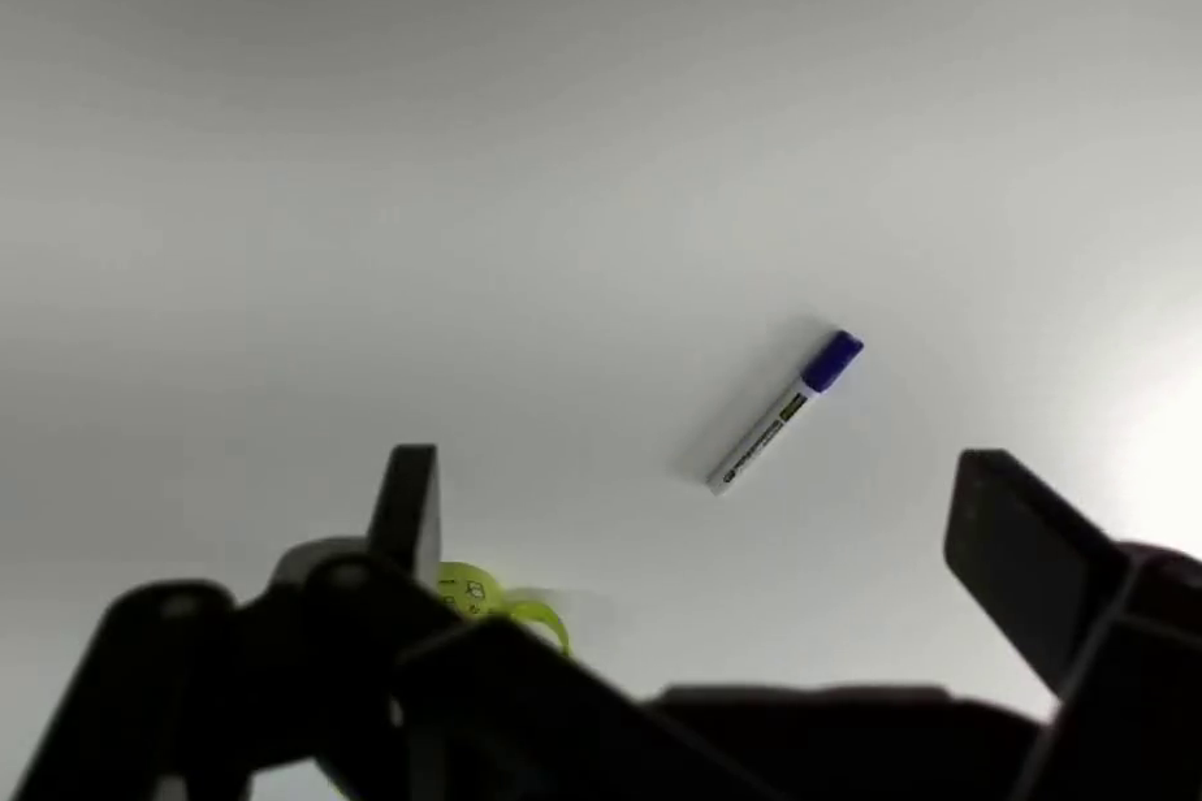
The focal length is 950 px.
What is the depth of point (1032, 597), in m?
0.136
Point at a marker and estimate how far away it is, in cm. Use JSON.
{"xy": [820, 372], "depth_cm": 57.2}
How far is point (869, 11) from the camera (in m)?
0.468
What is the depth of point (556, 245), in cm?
51.6
